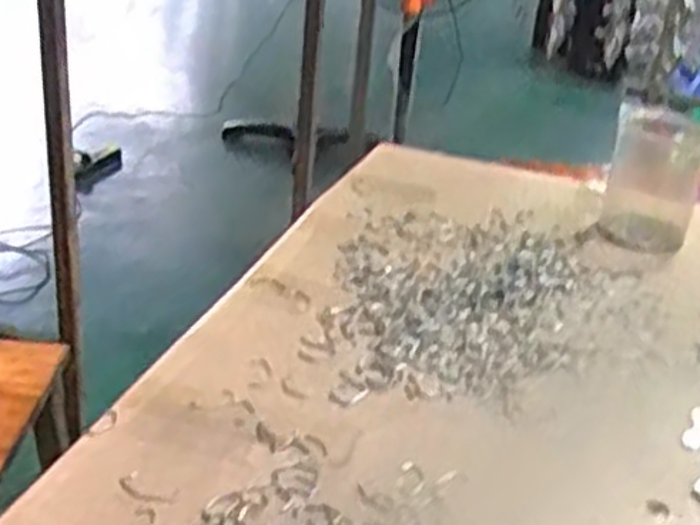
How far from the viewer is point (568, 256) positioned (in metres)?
1.072

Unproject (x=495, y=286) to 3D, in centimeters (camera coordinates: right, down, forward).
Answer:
(14.7, 2.4, 98.8)

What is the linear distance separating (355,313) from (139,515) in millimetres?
335

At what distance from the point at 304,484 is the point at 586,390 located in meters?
0.284

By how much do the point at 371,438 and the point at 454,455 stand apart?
65 mm

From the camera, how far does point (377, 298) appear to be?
0.951 m

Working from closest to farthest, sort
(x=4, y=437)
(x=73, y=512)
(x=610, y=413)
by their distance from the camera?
(x=73, y=512), (x=610, y=413), (x=4, y=437)

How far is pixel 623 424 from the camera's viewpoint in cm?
79.6

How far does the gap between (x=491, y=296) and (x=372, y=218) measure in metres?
0.214

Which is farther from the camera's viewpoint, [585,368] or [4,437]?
[4,437]

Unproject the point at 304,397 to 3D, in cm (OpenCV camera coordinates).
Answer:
(-3.7, 11.0, 79.4)

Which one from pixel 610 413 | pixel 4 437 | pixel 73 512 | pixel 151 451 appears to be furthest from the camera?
pixel 4 437

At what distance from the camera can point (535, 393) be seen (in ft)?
2.723

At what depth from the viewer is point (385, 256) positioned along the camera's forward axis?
3.400 feet

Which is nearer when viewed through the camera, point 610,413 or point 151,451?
point 151,451

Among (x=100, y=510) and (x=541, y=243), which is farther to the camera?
(x=541, y=243)

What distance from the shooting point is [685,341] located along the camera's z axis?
3.072 ft

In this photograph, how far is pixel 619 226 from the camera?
3.714 ft

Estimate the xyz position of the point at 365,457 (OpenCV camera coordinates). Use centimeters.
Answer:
(1.2, 14.6, 73.0)

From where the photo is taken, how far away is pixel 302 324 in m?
0.893

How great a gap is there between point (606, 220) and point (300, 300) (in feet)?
1.378

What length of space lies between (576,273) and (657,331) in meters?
0.122

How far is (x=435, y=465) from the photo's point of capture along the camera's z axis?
0.722m
